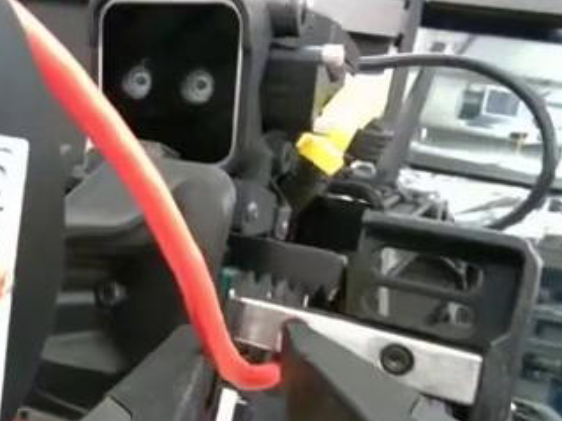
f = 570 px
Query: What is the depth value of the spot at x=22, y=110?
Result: 54 mm
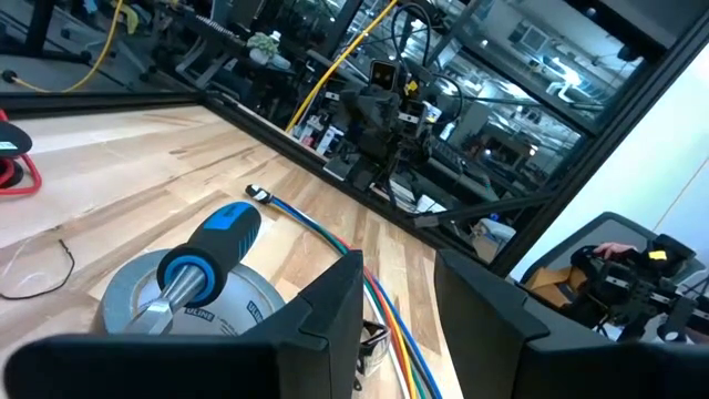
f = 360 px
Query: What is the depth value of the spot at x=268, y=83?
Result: 2099 mm
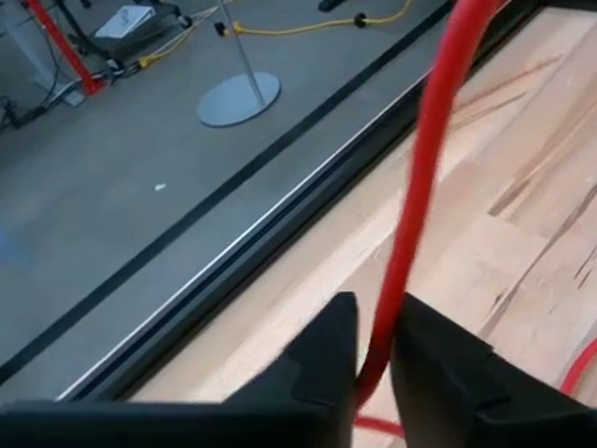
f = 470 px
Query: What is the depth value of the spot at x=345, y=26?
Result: 2303 mm
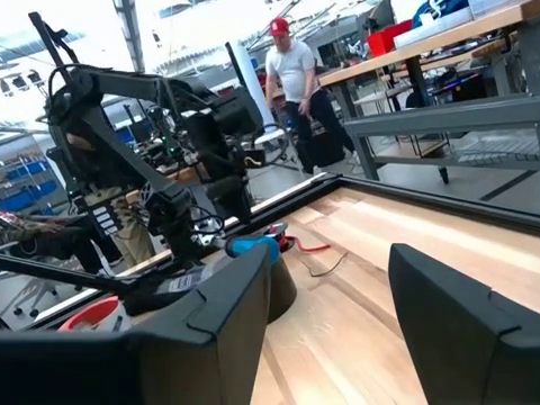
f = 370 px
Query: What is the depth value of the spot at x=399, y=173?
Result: 3152 mm
